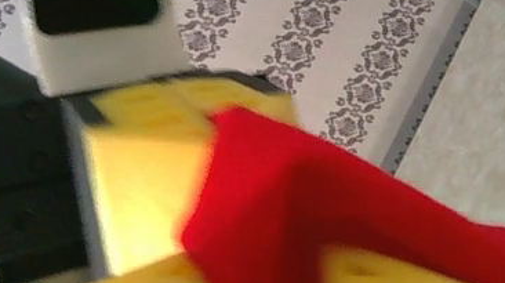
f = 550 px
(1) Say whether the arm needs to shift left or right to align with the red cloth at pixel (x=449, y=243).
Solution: Right, as far as I can tell.
